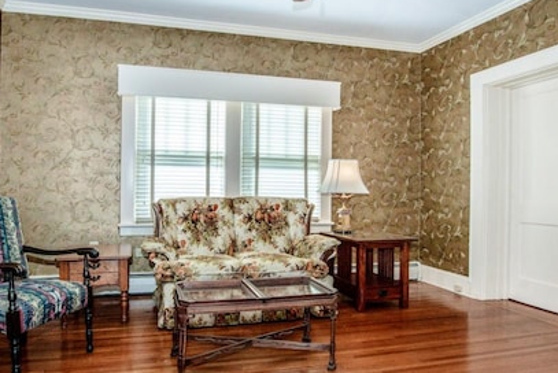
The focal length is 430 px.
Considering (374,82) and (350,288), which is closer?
(350,288)

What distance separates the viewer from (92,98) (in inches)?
160

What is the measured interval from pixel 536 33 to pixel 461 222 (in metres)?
1.88

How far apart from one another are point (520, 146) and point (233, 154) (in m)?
2.83

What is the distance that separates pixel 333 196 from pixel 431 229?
1203 millimetres

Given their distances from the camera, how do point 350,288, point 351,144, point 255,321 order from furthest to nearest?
point 351,144 > point 350,288 > point 255,321

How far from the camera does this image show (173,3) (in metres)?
3.89

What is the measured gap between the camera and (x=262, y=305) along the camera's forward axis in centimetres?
242

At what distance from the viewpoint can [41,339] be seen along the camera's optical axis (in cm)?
292

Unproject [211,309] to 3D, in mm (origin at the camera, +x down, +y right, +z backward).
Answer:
(677, -377, -2334)

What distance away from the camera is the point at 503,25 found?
4.19m

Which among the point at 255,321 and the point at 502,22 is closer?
the point at 255,321

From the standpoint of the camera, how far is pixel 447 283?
4.79m

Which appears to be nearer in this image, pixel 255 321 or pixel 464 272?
pixel 255 321

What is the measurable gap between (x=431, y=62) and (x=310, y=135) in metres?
1.68

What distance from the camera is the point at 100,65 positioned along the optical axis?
13.4 ft

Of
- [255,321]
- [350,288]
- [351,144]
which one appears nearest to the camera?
[255,321]

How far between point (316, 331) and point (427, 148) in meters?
2.83

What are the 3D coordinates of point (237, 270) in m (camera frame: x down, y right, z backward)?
(0.66, -0.33, -3.32)

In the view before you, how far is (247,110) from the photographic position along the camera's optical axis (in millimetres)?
4556

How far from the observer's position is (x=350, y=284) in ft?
13.7

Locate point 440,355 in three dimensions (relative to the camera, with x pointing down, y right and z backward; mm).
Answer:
(1105, 1042, -2896)

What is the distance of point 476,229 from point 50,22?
4.63m
